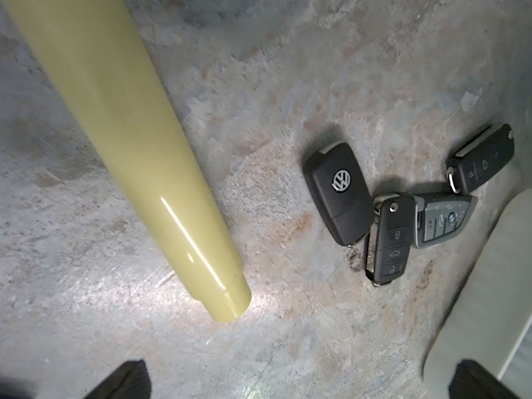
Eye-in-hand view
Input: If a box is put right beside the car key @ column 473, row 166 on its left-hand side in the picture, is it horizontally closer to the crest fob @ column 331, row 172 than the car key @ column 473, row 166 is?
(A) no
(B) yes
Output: B
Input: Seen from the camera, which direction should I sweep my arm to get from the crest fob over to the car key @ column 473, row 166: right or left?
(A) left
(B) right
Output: B
